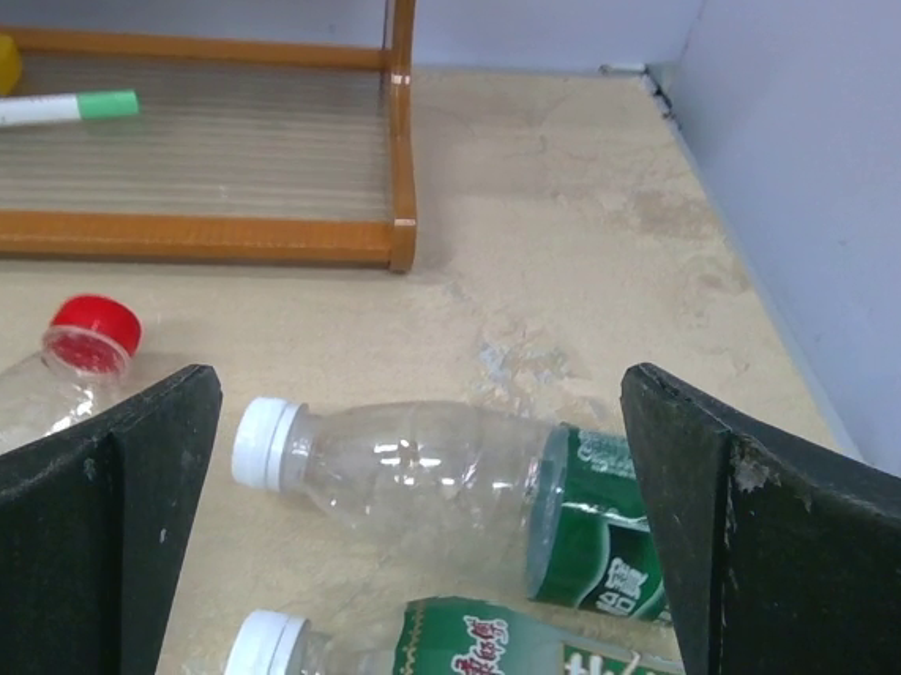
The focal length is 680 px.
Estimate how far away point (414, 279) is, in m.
0.34
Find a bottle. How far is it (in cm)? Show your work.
Position in the image: (494, 494)
Opposite edges: (441, 567), (472, 406)
Span in pixels = √((472 − 441)² + (567 − 406)²) = 164 px
Actual span ≈ 5.6 cm
Depth = focal length × actual span ÷ span in pixels = 680 × 5.6 ÷ 164 = 23.2 cm
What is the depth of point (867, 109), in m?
0.34
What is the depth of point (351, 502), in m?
0.23
